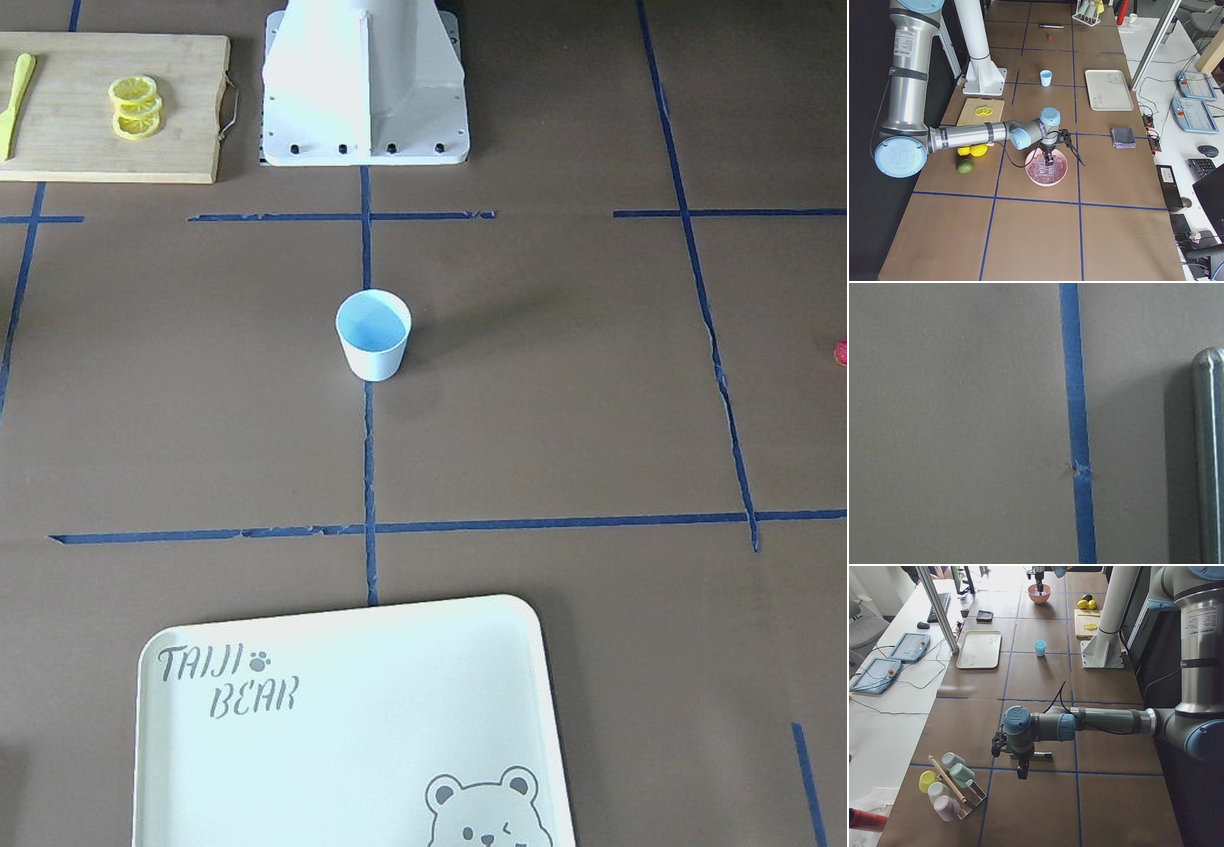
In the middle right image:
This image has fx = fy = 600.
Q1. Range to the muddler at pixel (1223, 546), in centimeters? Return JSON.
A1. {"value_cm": 33.1}

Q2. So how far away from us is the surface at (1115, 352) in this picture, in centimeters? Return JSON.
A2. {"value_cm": 34.1}

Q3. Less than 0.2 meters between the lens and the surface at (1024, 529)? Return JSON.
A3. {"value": false}

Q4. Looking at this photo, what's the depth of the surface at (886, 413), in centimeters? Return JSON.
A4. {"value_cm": 33.5}

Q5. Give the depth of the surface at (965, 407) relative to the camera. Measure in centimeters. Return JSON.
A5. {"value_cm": 33.8}

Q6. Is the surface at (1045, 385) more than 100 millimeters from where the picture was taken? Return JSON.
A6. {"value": true}

